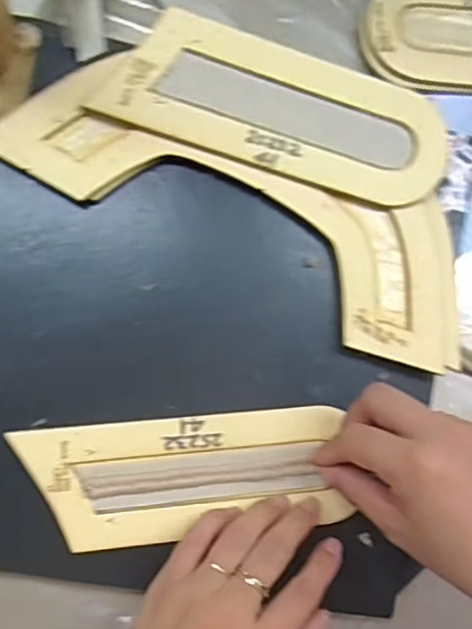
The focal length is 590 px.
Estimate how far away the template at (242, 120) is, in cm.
33.7
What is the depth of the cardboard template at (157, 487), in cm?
33.6
